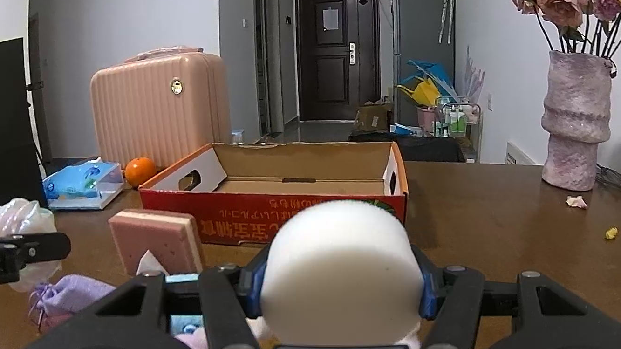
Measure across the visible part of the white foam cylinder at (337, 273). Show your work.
True span: about 4.7 cm
Opposite edges: (265, 273), (421, 273)
Span in the image = 421 - 265 = 156 px
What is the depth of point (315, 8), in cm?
447.4
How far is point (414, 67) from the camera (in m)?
2.838
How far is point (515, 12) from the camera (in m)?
1.273
